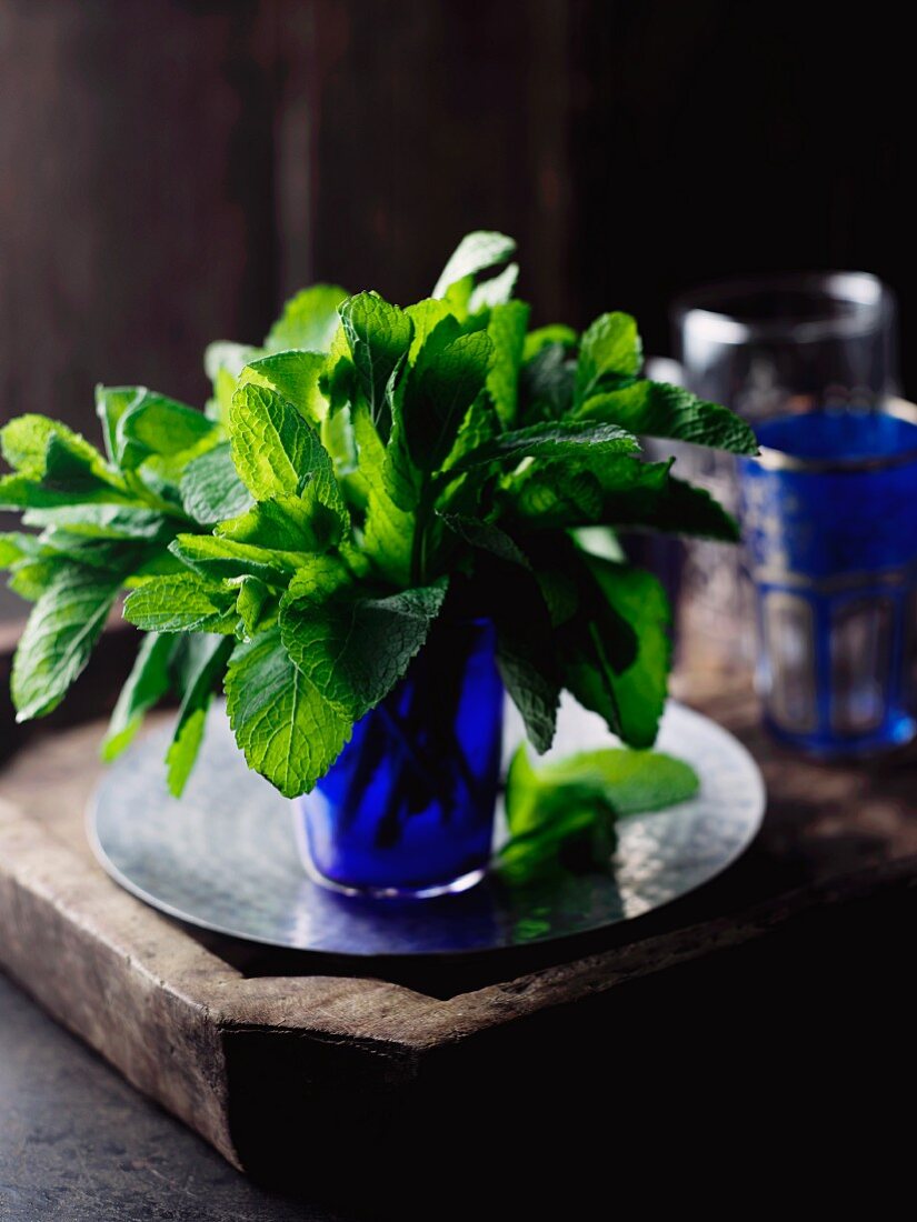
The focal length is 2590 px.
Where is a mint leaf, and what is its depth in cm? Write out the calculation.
Position in the image: (613, 499)
Opposite edges: (502, 487), (735, 521)
Size in the image = sqrt((735 - 502)**2 + (521 - 487)**2) = 235 px
Real size ~ 6.1 cm
Depth = focal length * real size / size in the image = 2590 * 6.1 / 235 = 67.2 cm
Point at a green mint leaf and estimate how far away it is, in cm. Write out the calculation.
Position in the image: (584, 805)
Opposite edges: (500, 852), (686, 764)
Size in the image = sqrt((686 - 500)**2 + (852 - 764)**2) = 206 px
Real size ~ 6.0 cm
Depth = focal length * real size / size in the image = 2590 * 6.0 / 206 = 75.4 cm
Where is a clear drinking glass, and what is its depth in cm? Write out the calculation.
Position in the image: (761, 386)
Opposite edges: (685, 660), (814, 276)
Size in the image = sqrt((814 - 685)**2 + (660 - 276)**2) = 405 px
Real size ~ 14.4 cm
Depth = focal length * real size / size in the image = 2590 * 14.4 / 405 = 92.1 cm
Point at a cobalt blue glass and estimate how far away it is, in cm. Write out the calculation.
Position in the image: (416, 779)
Opposite edges: (357, 893), (489, 622)
Size in the image = sqrt((489 - 357)**2 + (893 - 622)**2) = 301 px
Real size ~ 8.2 cm
Depth = focal length * real size / size in the image = 2590 * 8.2 / 301 = 70.6 cm
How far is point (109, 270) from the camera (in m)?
1.031
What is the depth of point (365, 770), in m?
0.693
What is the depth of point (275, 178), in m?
1.043
